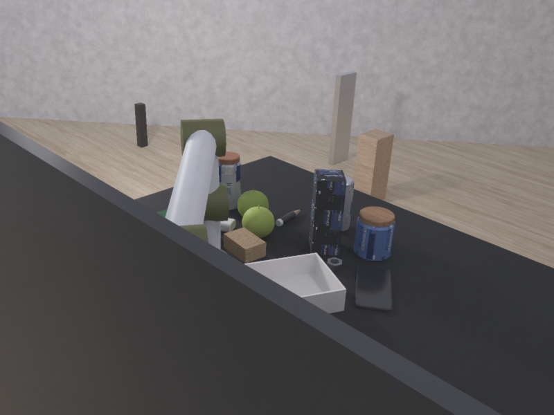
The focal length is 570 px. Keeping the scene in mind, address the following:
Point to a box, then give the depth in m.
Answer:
[327,211], 1.284 m

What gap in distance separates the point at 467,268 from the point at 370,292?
0.886 feet

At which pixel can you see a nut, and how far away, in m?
[334, 264], 1.266 m

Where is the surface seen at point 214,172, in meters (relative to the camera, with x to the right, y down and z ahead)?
(-0.125, -0.070, 1.148)

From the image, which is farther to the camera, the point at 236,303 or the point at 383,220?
the point at 383,220

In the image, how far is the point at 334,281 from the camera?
1159mm

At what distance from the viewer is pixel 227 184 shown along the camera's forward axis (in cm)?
147.8

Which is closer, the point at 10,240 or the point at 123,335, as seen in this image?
the point at 123,335

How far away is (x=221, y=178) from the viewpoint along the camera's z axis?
147.4 centimetres

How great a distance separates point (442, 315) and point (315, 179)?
395 mm

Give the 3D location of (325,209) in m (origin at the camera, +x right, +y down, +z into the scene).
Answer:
(0.109, 0.004, 1.281)

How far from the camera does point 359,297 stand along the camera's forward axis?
3.843ft

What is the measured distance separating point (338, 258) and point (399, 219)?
0.910 ft

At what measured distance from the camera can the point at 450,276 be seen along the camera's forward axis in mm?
1275

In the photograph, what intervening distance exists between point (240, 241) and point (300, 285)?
180 millimetres

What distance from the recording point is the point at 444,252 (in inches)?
53.86

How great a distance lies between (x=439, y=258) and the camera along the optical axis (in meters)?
1.34

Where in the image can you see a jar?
(230, 177)

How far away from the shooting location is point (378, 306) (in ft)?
3.76
